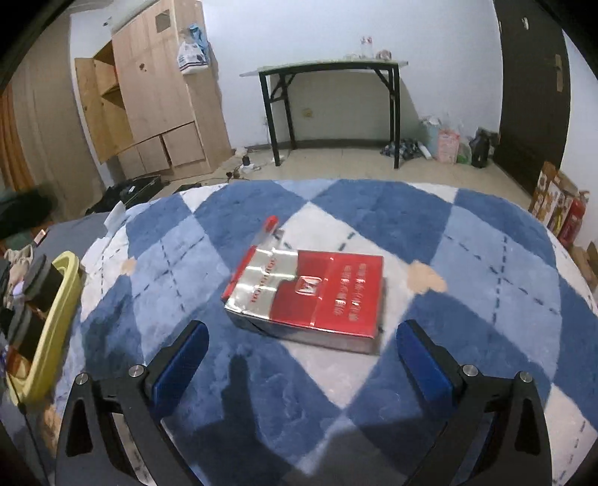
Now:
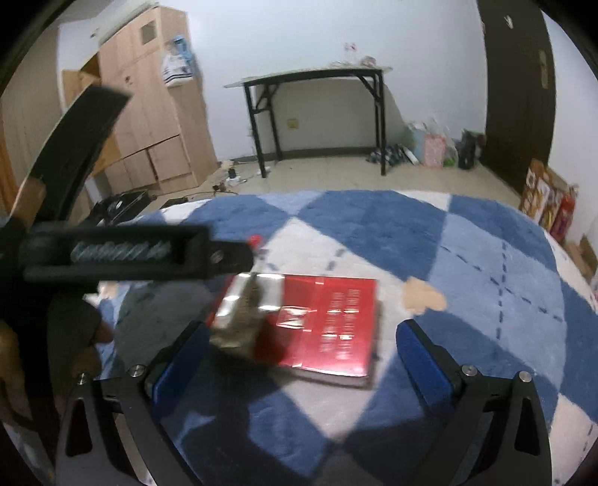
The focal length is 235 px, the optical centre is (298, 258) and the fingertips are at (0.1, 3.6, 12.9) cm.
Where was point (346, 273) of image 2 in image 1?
[356, 252]
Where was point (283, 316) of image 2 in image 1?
[298, 284]
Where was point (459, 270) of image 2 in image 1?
[460, 258]
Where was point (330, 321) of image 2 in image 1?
[341, 288]
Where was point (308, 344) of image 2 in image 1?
[320, 308]
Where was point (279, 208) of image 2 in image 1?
[295, 193]
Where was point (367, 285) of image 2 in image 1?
[376, 260]
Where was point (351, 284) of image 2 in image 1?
[361, 259]
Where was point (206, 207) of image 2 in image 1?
[225, 190]
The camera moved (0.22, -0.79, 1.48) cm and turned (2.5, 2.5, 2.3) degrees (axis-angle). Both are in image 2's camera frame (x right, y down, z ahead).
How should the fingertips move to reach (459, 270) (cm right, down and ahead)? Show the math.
Same point in image 1: (460, 258)
Lens distortion: too large to triangulate
Estimated depth ≈ 15.1 cm
Right of the camera ≈ 12.5 cm
Down from the camera ≈ 1.0 cm
Offset = (right, down, depth) - fingertips = (12.5, 1.0, 15.1) - (0.1, 3.6, 12.9) = (12.4, -2.6, 2.2) cm
Between the fingers? no
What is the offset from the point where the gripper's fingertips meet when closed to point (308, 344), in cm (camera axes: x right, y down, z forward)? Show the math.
Same point in image 1: (320, 308)
Lens distortion: too large to triangulate
Estimated depth ≈ 11.7 cm
Right of the camera ≈ 0.5 cm
Down from the camera ≈ 4.5 cm
Offset = (right, down, depth) - fingertips = (0.5, 4.5, 11.7) - (0.1, 3.6, 12.9) = (0.4, 0.9, -1.2) cm
Between the fingers? yes
